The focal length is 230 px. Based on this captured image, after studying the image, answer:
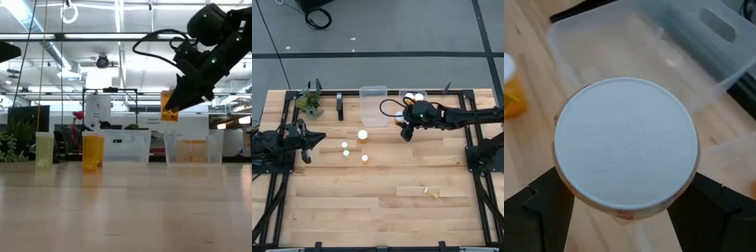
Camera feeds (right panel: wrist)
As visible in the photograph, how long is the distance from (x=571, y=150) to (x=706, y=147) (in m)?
0.226

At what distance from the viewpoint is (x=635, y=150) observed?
6.9 cm

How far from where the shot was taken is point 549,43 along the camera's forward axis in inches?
12.69

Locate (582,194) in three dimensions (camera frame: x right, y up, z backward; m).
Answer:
(-0.013, -0.019, -0.062)

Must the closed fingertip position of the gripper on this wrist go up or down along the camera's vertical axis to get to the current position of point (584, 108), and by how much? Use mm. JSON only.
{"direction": "up", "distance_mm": 25}

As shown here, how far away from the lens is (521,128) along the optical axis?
24.8 cm

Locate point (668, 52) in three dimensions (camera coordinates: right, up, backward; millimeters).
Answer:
(53, 106, -338)

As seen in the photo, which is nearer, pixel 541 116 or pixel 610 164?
pixel 610 164

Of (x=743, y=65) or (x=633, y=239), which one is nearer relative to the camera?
(x=633, y=239)

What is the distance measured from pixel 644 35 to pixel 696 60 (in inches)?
3.40

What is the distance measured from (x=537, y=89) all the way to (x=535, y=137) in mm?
70

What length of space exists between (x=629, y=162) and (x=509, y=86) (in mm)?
195

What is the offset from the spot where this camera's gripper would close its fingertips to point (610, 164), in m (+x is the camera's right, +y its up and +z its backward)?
(-0.001, 0.008, 0.043)

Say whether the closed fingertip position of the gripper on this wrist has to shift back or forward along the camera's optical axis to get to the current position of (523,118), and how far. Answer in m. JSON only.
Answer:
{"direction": "forward", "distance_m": 0.147}

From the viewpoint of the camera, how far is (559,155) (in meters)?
0.065

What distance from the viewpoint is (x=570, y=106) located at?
72 mm

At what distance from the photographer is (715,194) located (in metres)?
0.072

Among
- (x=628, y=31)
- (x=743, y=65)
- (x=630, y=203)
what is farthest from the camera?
(x=628, y=31)

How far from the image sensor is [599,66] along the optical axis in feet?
1.017

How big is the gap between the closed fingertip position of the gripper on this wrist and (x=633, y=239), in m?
0.132

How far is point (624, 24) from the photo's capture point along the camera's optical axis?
0.361 m

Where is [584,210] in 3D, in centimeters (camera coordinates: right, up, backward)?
(-4.5, -8.3, -21.5)

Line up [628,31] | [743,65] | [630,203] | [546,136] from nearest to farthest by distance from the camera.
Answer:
[630,203] → [546,136] → [743,65] → [628,31]

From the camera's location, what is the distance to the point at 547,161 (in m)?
0.234

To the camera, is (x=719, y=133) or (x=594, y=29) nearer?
(x=719, y=133)

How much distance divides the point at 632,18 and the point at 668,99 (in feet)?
1.102

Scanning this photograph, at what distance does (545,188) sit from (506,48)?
314 millimetres
